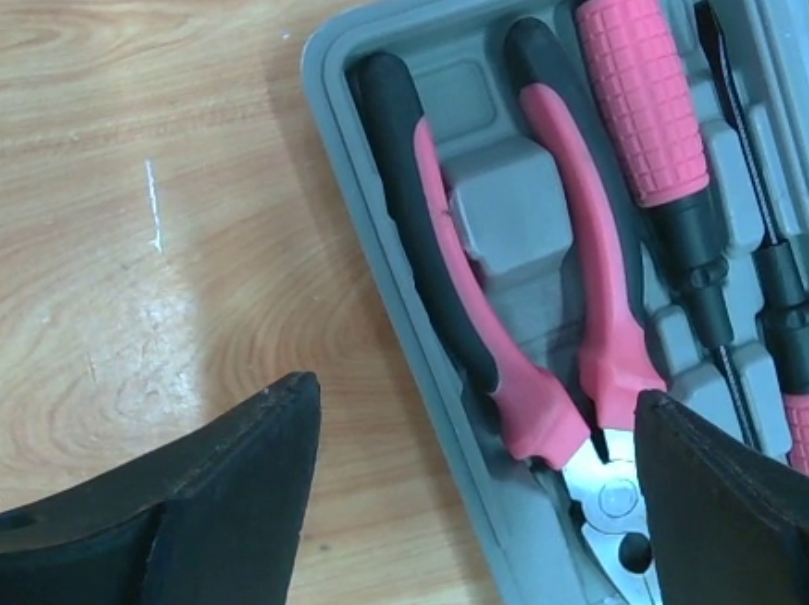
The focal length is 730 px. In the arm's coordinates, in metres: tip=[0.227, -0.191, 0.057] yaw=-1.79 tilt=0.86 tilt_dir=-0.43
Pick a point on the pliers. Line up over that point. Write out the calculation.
Pliers: at (543, 424)
Spot straight below the gripper: (444, 377)
Gap right in the picture ≈ 0.025 m
Gap up in the picture ≈ -0.013 m
Picture right, in the arm's axes = (cos(yaw), sin(yaw)) = (cos(-1.79), sin(-1.79)) = (-0.217, -0.976)
Picture up, in the arm's axes = (-sin(yaw), cos(yaw)) = (0.976, -0.217)
Move = gap right × picture right + gap up × picture up = 0.025 × (-0.217, -0.976) + (-0.013) × (0.976, -0.217) = (-0.018, -0.022) m
Goal = tip + move = (0.227, -0.191) + (-0.018, -0.022) = (0.209, -0.213) m
Length of the move = √((-0.018)² + (-0.022)²) = 0.028 m
Lined up to begin with (within 0.02 m)? 0.028 ≥ 0.02, so no
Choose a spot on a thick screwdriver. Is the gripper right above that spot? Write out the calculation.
Thick screwdriver: at (628, 49)
Spot straight below the gripper: (444, 377)
Gap right in the picture ≈ 0.041 m
Gap up in the picture ≈ 0.081 m
Picture right, in the arm's axes = (cos(yaw), sin(yaw)) = (cos(-1.79), sin(-1.79)) = (-0.217, -0.976)
Picture up, in the arm's axes = (-sin(yaw), cos(yaw)) = (0.976, -0.217)
Move = gap right × picture right + gap up × picture up = 0.041 × (-0.217, -0.976) + 0.081 × (0.976, -0.217) = (0.070, -0.058) m
Goal = tip + move = (0.227, -0.191) + (0.070, -0.058) = (0.297, -0.249) m
Length of the move = √(0.070² + (-0.058)²) = 0.091 m
Lined up (within 0.02 m)? 0.091 ≥ 0.02, so no
